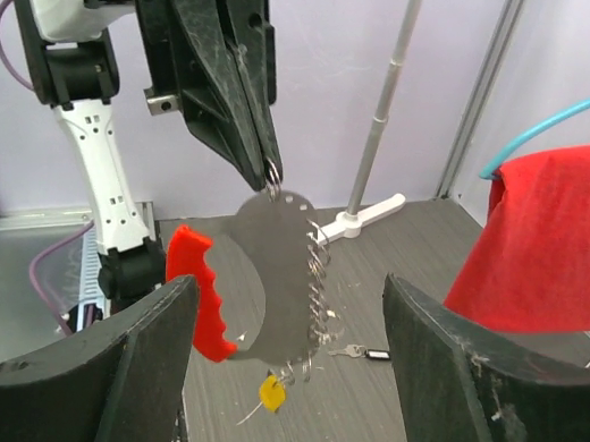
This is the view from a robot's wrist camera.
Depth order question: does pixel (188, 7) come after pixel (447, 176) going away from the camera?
No.
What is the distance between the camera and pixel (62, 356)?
Approximately 7.9 centimeters.
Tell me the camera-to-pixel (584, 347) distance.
Approximately 75.3 centimeters.
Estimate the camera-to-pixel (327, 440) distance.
Approximately 56.8 centimeters.
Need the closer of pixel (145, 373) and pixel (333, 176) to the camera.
Pixel (145, 373).
